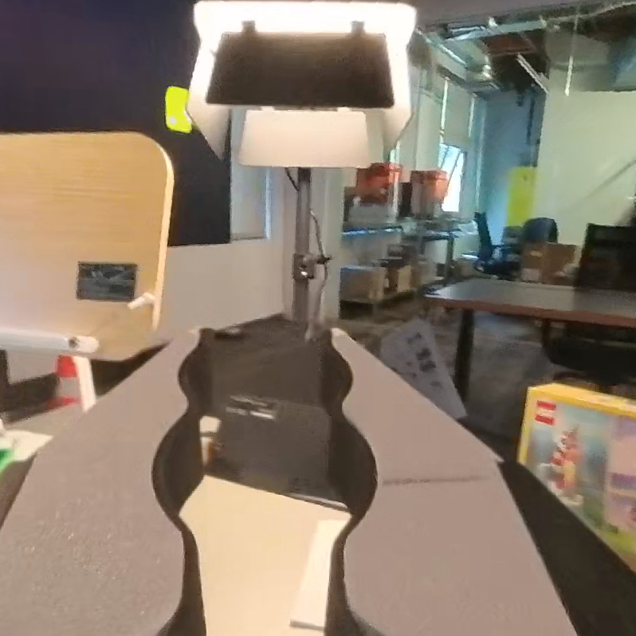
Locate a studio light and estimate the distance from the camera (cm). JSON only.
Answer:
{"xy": [303, 57], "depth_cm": 63.5}

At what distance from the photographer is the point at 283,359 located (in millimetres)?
1059

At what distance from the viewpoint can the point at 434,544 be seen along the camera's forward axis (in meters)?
0.080

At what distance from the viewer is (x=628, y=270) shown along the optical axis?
126.91 inches

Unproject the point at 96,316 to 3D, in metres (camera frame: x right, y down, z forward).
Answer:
(-0.235, 0.006, 0.659)

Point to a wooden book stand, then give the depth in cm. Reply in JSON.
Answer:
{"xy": [33, 240], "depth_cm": 68.7}

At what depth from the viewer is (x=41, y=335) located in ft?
2.120

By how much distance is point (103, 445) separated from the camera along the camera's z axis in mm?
94

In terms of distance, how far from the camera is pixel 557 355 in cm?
305.2

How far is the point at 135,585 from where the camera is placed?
7.1cm

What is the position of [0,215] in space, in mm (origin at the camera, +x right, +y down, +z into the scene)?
(-353, -104, 700)

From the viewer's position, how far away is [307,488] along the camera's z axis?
76.5cm
